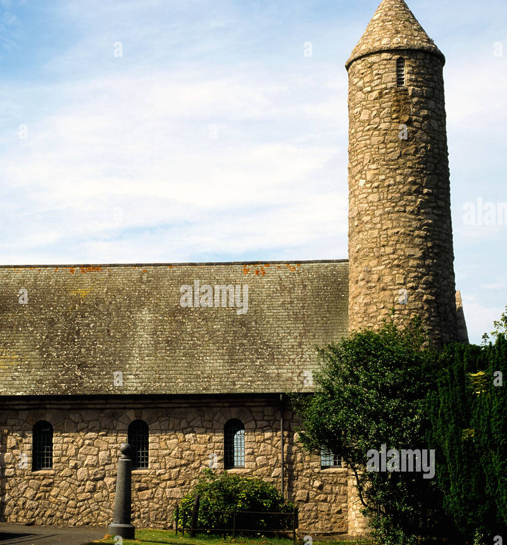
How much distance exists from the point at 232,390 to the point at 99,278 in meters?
7.30

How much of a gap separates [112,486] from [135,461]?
40.3 inches

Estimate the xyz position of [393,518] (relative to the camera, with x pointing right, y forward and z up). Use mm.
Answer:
(3509, 20768, -6174)

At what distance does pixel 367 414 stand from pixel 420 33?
11.9 m

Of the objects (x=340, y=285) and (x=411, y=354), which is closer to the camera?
(x=411, y=354)

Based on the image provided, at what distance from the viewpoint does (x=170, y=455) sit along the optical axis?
2462 cm

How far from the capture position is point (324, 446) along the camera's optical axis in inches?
825

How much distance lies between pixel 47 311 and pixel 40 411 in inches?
158

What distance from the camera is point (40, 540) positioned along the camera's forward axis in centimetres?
1844

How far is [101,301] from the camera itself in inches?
1098

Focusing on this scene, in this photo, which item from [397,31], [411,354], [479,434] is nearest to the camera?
[479,434]

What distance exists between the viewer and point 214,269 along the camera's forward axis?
95.1 feet

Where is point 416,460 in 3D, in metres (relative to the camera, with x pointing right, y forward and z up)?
(4.03, 20.56, -4.64)

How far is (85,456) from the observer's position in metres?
24.8

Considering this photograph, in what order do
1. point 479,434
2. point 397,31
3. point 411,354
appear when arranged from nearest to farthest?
point 479,434, point 411,354, point 397,31

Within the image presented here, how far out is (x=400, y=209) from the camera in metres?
24.2

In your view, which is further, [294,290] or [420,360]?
[294,290]

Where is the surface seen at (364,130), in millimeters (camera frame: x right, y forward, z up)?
(3249, 25113, 4156)

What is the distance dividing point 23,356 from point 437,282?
12877 mm

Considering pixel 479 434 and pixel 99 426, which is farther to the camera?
pixel 99 426

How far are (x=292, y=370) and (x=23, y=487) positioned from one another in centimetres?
886

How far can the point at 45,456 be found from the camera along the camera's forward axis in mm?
25115

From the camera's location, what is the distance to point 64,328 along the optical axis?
88.5 feet
